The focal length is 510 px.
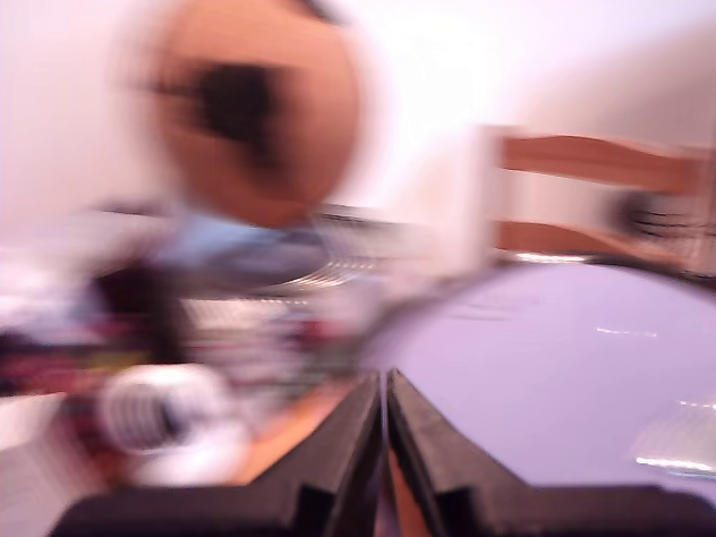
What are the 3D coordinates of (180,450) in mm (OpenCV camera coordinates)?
(-155, 160, 454)

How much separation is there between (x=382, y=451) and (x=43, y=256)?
468 millimetres

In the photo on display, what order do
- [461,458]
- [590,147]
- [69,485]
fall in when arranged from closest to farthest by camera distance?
[461,458] → [69,485] → [590,147]

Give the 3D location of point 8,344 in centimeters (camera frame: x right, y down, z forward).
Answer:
(-30.7, 6.7, 45.6)

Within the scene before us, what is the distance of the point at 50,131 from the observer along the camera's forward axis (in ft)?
1.785

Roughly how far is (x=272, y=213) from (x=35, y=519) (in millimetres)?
312

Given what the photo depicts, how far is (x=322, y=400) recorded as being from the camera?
56.2cm

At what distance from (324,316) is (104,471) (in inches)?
9.72

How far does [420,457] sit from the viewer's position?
8.7cm

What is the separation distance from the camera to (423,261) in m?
0.597

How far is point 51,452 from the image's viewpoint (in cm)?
39.0

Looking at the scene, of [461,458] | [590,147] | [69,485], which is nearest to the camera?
[461,458]

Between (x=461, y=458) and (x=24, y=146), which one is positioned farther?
(x=24, y=146)

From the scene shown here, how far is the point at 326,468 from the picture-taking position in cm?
8.4

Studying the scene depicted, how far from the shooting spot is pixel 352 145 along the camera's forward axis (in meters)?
0.459

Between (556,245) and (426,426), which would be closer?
(426,426)

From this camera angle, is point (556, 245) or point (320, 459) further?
point (556, 245)

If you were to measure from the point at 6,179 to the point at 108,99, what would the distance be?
0.134 meters

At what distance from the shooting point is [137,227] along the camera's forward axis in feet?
1.633

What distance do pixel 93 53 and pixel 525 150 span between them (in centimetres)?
59.2

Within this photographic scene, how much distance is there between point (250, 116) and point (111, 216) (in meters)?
0.175

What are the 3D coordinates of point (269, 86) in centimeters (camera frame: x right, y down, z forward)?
(-7.4, -15.1, 42.6)

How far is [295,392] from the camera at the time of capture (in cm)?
53.9
